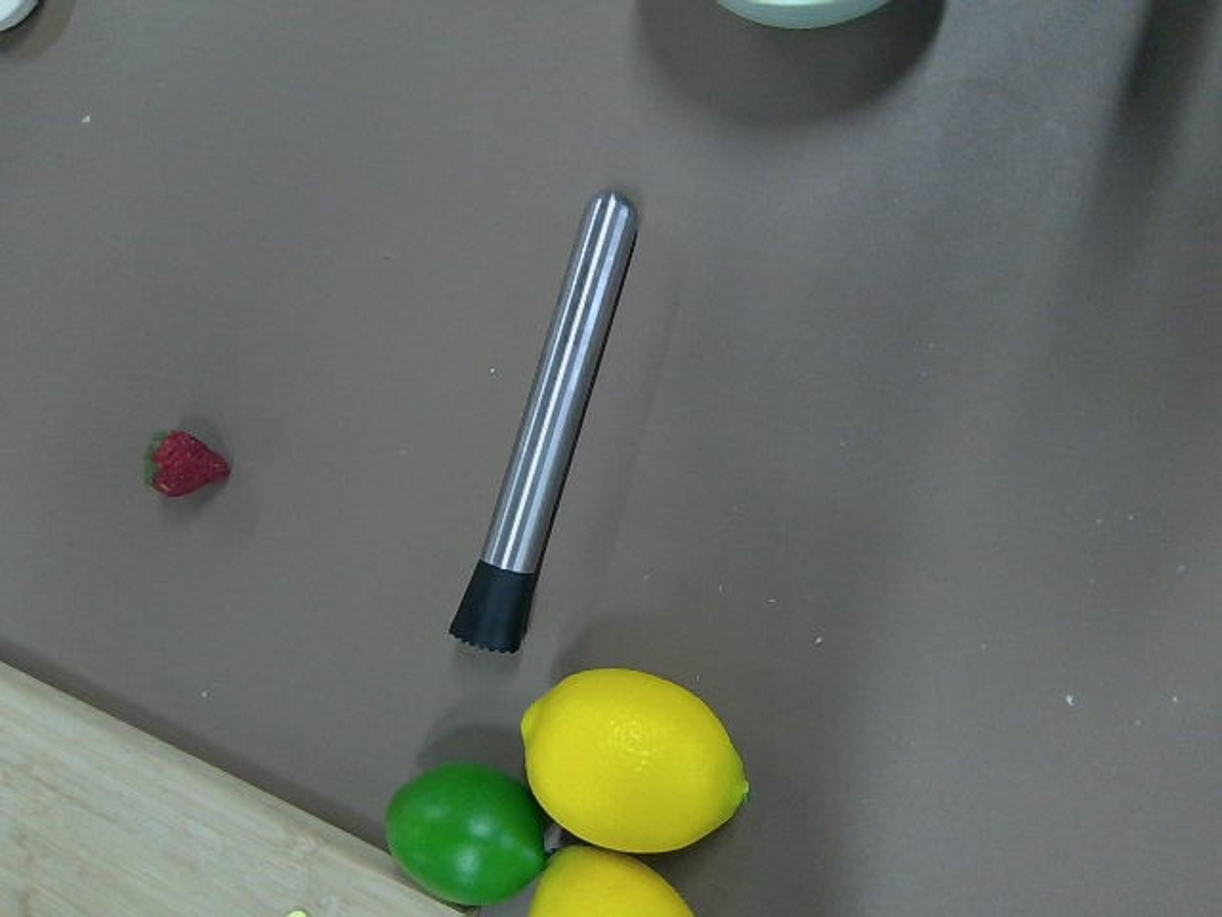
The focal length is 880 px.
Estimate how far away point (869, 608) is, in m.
0.366
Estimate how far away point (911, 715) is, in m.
0.359
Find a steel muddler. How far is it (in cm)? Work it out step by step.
Position in the image: (554, 419)
Opposite edges: (482, 649), (627, 200)
Apparent size = √((627 - 482)² + (649 - 200)²) = 472 px
True size ≈ 20.5 cm
Distance = focal length × true size / apparent size = 880 × 20.5 / 472 = 38.2 cm
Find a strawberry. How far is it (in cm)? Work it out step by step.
Position in the image: (184, 465)
Opposite edges: (172, 430), (196, 492)
Apparent size = √((196 - 172)² + (492 - 430)²) = 66 px
True size ≈ 3.2 cm
Distance = focal length × true size / apparent size = 880 × 3.2 / 66 = 42.7 cm
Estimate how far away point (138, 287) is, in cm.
46.7
